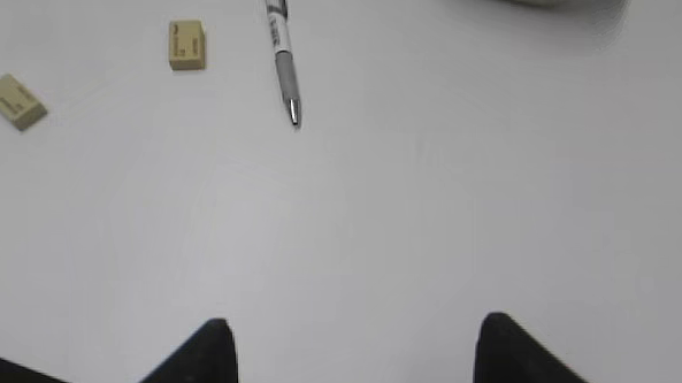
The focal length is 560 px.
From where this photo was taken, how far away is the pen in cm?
38.1 cm

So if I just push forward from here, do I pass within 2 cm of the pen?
No

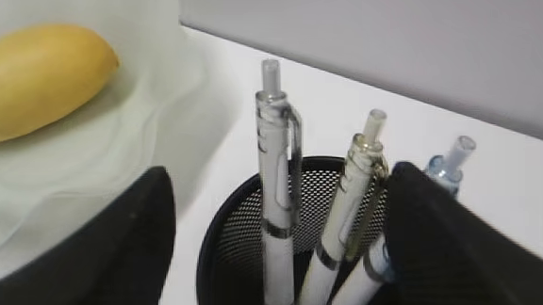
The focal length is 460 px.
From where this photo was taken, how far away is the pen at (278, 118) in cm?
14.0 cm

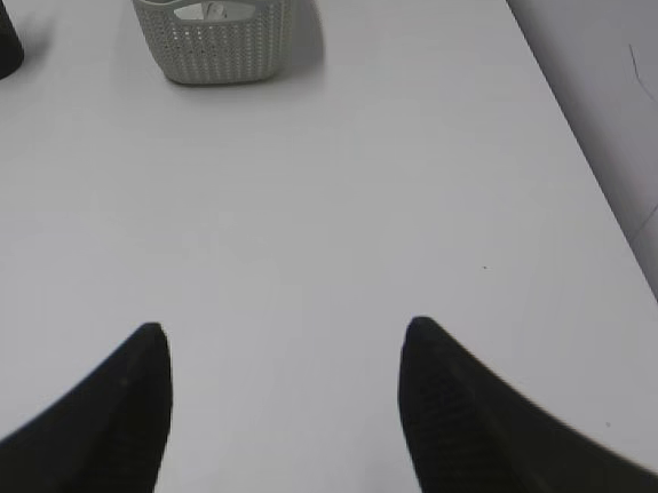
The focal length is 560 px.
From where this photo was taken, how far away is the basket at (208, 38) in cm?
48.8 cm

